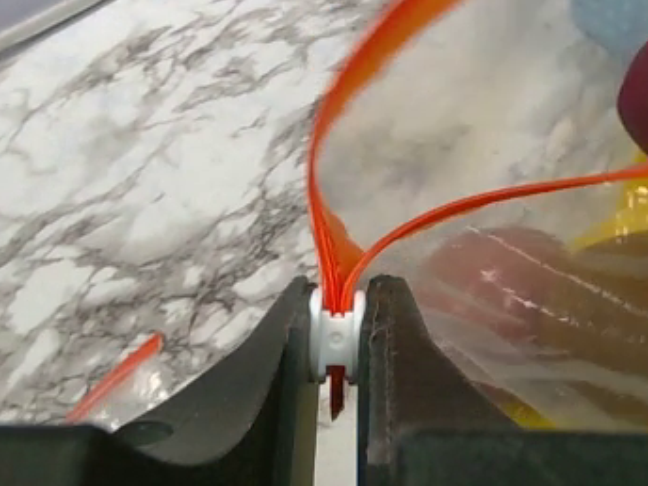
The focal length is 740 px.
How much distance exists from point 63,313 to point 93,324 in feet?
0.080

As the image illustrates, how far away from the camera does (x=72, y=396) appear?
0.434 metres

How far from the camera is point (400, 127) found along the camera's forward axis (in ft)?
1.573

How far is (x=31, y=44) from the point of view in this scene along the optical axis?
0.637 meters

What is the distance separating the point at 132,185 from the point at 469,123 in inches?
9.11

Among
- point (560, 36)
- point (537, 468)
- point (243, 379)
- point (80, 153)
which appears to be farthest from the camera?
point (80, 153)

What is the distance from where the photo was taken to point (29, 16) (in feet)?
2.156

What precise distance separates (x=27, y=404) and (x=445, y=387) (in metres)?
0.401

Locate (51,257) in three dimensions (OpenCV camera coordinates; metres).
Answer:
(-0.176, 0.009, 0.494)

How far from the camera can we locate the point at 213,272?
45.7cm

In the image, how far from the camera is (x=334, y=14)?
563mm

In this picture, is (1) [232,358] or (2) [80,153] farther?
(2) [80,153]

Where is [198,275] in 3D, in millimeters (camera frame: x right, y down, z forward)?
(-75, 19, 458)

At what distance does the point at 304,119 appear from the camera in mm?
509

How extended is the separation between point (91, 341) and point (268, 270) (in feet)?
0.368

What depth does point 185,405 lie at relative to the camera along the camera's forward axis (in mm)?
86

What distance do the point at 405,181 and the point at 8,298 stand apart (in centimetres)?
26.2

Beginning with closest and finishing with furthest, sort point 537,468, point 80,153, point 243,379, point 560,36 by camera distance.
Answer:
point 537,468 < point 243,379 < point 560,36 < point 80,153

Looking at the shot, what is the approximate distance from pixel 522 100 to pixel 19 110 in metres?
0.385

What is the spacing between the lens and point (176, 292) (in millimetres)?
455

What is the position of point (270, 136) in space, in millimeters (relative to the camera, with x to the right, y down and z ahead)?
(-36, -73, 507)

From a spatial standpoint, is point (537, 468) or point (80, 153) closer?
point (537, 468)

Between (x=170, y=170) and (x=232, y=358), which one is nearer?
(x=232, y=358)
